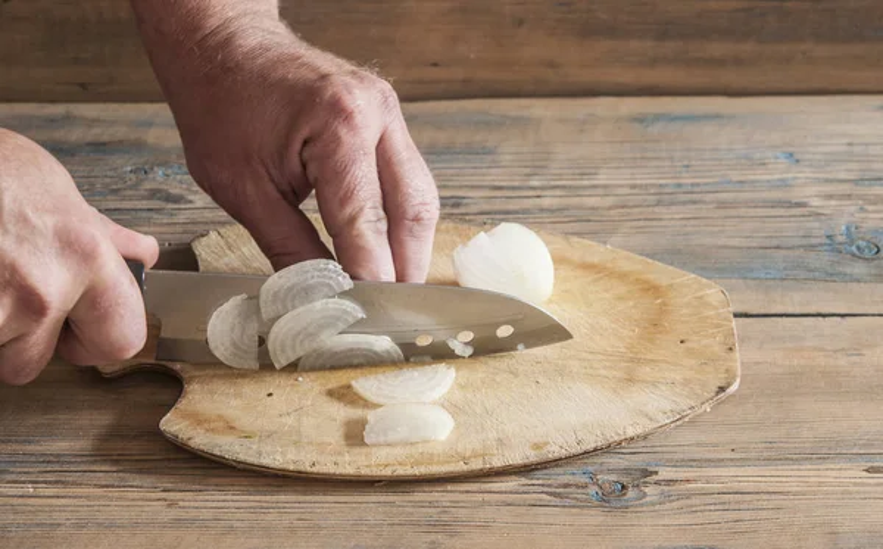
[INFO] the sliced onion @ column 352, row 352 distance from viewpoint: 74.4 cm
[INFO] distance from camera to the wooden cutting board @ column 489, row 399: 72.7 cm
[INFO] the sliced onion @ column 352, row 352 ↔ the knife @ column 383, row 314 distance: 2.2 cm
